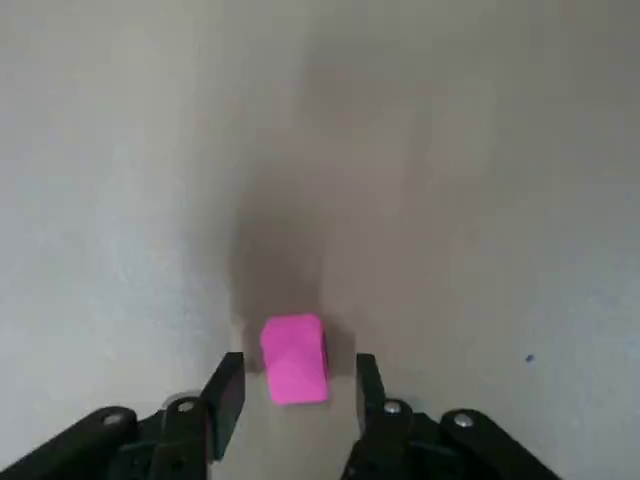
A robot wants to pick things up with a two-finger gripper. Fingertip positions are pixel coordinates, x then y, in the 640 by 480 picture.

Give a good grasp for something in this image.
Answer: [[242, 355], [353, 350]]

